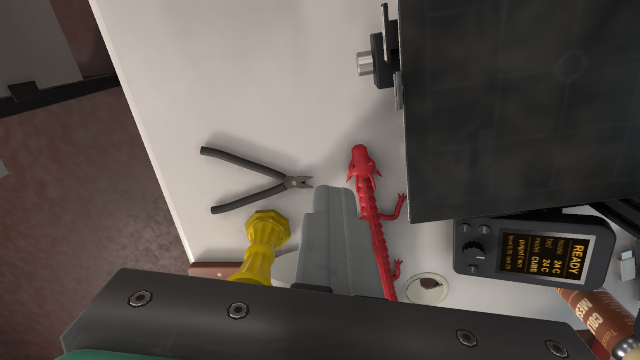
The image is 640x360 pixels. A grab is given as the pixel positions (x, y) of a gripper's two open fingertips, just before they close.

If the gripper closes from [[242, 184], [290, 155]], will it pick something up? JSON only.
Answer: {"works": true}

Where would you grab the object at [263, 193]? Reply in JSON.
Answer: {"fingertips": [[264, 156], [264, 204]]}

